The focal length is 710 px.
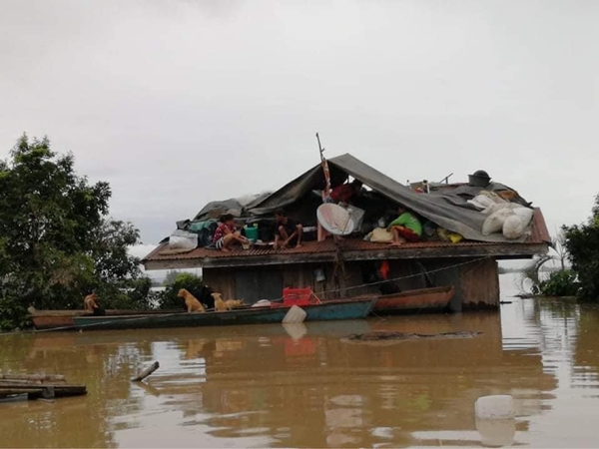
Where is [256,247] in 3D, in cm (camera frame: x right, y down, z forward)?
(-96, 52, 1570)

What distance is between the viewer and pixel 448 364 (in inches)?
299

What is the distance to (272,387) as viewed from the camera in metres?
6.75

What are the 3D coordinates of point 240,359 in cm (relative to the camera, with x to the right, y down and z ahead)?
(-75, 170, 894)

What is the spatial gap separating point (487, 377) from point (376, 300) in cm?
703

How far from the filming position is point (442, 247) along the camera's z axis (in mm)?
14281

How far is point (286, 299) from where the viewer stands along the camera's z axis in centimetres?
1422

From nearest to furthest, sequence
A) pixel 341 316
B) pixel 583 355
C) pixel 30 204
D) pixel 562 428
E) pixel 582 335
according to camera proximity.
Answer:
pixel 562 428
pixel 583 355
pixel 582 335
pixel 341 316
pixel 30 204

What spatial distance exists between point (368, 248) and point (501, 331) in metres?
4.24

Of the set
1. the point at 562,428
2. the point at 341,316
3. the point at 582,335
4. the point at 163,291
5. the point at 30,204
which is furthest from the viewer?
the point at 163,291

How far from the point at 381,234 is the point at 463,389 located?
8895mm

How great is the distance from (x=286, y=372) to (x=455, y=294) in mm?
7935

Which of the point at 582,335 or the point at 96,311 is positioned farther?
the point at 96,311

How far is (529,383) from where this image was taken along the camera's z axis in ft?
21.0

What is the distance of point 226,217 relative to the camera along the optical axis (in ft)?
53.3

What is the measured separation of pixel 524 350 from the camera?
866 centimetres

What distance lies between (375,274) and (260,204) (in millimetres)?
3233

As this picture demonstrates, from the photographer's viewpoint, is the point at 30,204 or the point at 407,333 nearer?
the point at 407,333

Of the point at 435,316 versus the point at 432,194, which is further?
the point at 432,194

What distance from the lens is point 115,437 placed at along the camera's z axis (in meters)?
5.12

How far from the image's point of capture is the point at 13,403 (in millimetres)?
6359

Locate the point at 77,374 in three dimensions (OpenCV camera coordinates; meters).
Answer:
(-2.64, 1.78, 8.43)

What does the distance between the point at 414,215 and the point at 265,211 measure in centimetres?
344
